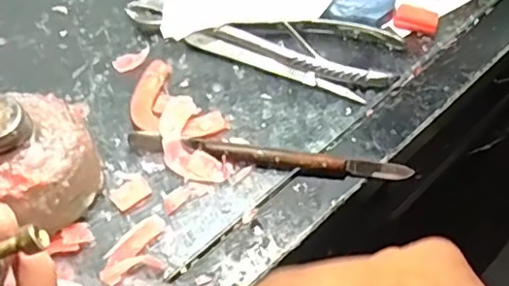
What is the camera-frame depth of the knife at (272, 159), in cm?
36.1
